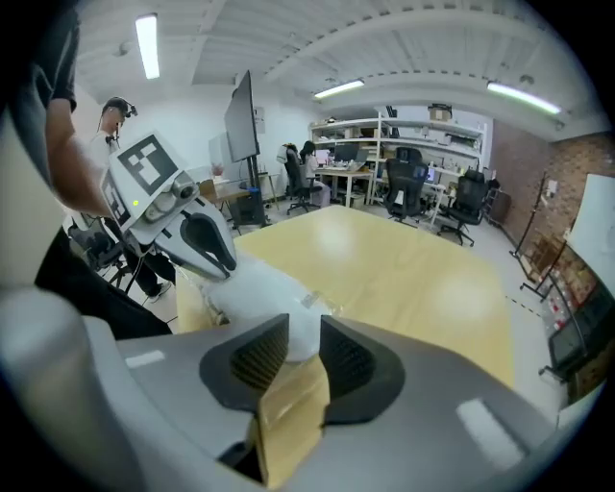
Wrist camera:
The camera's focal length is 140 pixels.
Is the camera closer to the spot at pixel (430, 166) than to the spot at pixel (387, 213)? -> Yes.
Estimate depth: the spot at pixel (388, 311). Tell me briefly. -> Close to 0.18 metres.
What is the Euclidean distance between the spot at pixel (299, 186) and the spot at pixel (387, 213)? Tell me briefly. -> It comes to 1.78 metres.
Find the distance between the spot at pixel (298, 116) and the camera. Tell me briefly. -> 2.91 metres from the camera.
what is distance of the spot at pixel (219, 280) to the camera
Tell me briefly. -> It's 0.17 metres away.
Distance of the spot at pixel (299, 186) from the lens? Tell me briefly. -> I'd say 2.25 metres.
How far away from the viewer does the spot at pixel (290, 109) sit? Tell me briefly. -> Roughly 2.69 metres from the viewpoint.
